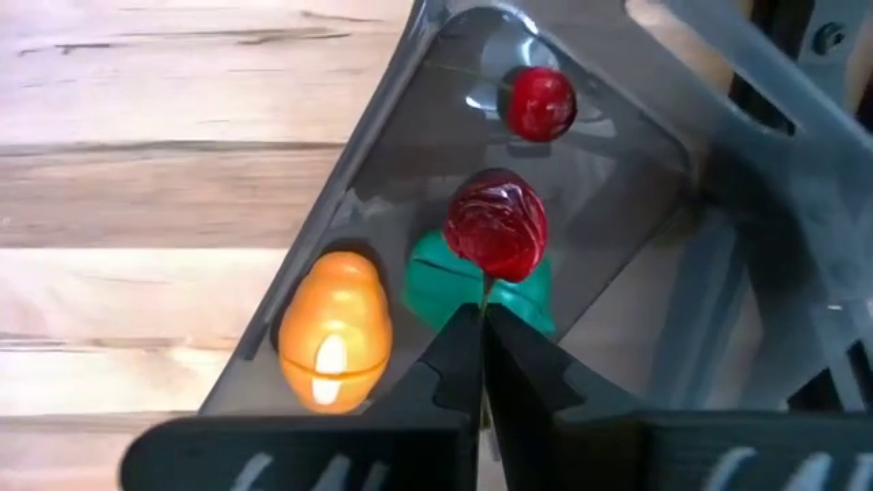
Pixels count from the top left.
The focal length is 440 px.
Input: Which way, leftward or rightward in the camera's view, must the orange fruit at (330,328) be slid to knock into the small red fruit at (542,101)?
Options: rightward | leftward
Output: rightward
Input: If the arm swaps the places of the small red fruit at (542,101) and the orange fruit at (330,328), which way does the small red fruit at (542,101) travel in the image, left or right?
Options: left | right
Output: left
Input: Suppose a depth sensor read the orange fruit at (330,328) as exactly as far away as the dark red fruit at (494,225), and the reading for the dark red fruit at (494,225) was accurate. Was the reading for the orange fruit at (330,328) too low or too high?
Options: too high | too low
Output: too low
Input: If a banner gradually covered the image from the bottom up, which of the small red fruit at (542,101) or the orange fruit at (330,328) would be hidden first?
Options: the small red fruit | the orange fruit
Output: the orange fruit
